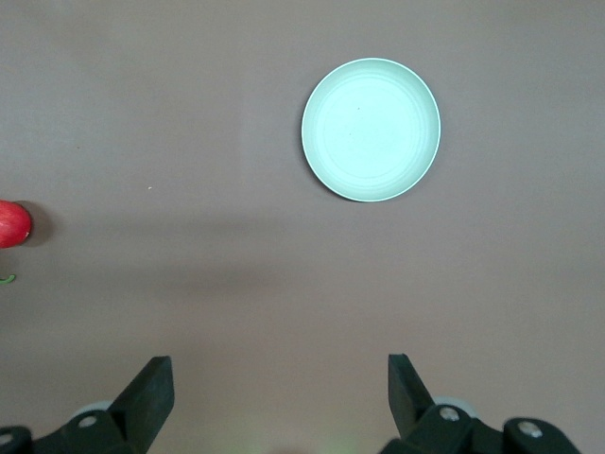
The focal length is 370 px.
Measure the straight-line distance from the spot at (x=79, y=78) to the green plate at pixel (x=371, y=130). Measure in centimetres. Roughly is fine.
~48 cm

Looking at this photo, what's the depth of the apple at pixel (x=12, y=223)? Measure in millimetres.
~565 mm

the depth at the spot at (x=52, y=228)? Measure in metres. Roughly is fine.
~0.62 m

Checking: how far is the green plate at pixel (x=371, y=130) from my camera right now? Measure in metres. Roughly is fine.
~0.61 m

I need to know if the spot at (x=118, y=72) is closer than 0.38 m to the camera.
no

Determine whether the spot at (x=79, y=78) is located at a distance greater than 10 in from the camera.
yes

